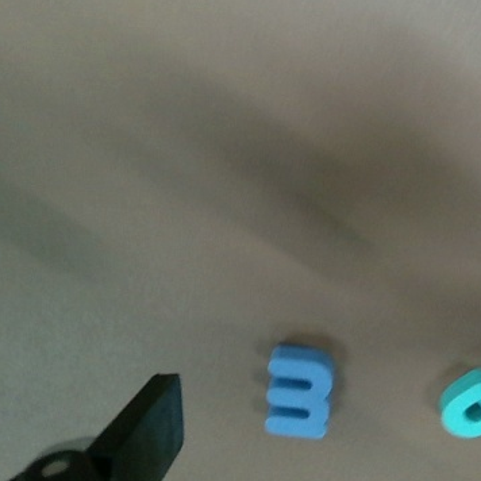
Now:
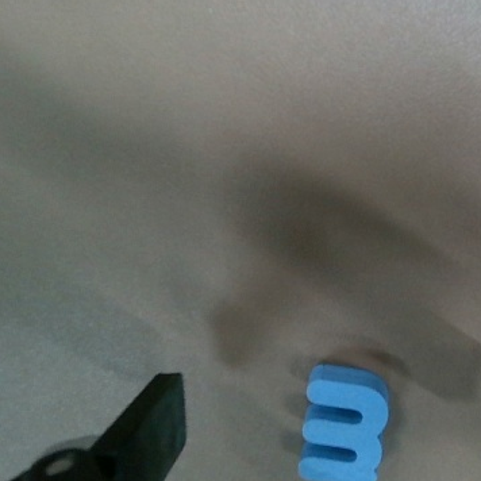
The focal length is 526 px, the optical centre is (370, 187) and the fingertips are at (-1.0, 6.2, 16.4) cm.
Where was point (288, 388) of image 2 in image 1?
[254, 364]
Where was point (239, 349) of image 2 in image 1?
[213, 335]
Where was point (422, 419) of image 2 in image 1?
[359, 384]
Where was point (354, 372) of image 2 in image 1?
[306, 351]
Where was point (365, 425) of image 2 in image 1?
[314, 391]
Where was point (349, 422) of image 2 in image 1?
[302, 389]
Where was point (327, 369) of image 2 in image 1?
[284, 349]
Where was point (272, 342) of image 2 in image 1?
[240, 329]
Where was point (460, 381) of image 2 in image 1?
[387, 355]
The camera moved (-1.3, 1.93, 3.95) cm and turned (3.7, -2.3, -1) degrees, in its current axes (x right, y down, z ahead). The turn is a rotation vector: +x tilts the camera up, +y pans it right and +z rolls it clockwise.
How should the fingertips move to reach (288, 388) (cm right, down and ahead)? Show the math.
Same point in image 1: (254, 364)
Lens distortion: small
Corrected for the turn = (254, 364) rotated by (-3.7, 2.3, 1) degrees = (270, 399)
Parallax in x = 270 - 288 = -18 px
Pixels from centre = 270 - 370 = -100 px
Depth = (focal length * move right - pixels from centre * move ahead) / parallax = (526 * (-1.3) - (-100) * 3.95) / (-18) = (-683.8 - (-395)) / (-18) = -288.8 / (-18) = 16.0 cm
Right of the camera = (x - centre x) * depth / focal length = (288 - 370) * 16.0 / 526 = -2.5 cm
Down from the camera = (y - centre y) * depth / focal length = (388 - 187) * 16.0 / 526 = 6.1 cm
Offset = (right, down, depth) - fingertips = (-2.5, 6.1, 16.0) - (-1.0, 6.2, 16.4) = (-1.5, -0.1, -0.4) cm
Between the fingers? yes
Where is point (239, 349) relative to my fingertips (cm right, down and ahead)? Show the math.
Same point in image 1: (213, 335)
Lens distortion: small
Corrected for the turn = (213, 335) rotated by (-3.7, 2.3, 1) degrees = (230, 368)
Parallax in y = 368 - 349 = 19 px
Pixels from centre = 368 - 187 = 181 px
Depth = (focal length * move down - pixels from centre * move ahead) / parallax = (526 * 1.93 - 181 * 3.95) / 19 = (1015.18 - 714.95) / 19 = 300.23 / 19 = 15.8 cm
Right of the camera = (x - centre x) * depth / focal length = (239 - 370) * 15.8 / 526 = -3.9 cm
Down from the camera = (y - centre y) * depth / focal length = (349 - 187) * 15.8 / 526 = 4.9 cm
Offset = (right, down, depth) - fingertips = (-3.9, 4.9, 15.8) - (-1.0, 6.2, 16.4) = (-2.9, -1.3, -0.6) cm
Between the fingers? maybe
